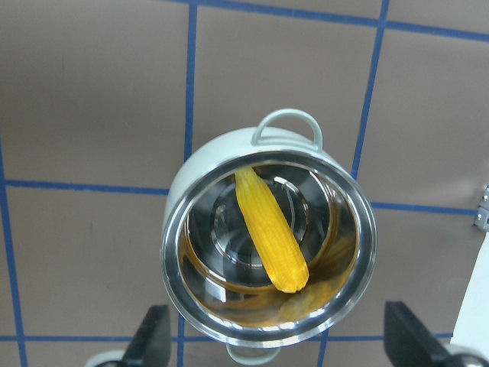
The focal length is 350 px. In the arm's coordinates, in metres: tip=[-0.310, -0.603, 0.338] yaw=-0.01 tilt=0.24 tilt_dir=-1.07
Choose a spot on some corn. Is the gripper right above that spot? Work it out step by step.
Corn: pixel (270, 233)
Spot straight below the gripper: (225, 151)
Error right in the image: about 0.045 m
Error up in the image: about -0.082 m
Image right, in the arm's axes = (cos(yaw), sin(yaw)) = (cos(-0.01), sin(-0.01)) = (1.000, -0.010)
Image up, in the arm's axes = (-sin(yaw), cos(yaw)) = (0.010, 1.000)
Move = error right * image right + error up * image up = 0.045 * (1.000, -0.010) + (-0.082) * (0.010, 1.000) = (0.044, -0.082) m
New position = tip + move = (-0.310, -0.603) + (0.044, -0.082) = (-0.266, -0.685) m
Length of the move = sqrt(0.044^2 + (-0.082)^2) = 0.093 m
Lined up (within 0.02 m)? 0.093 >= 0.02, so no
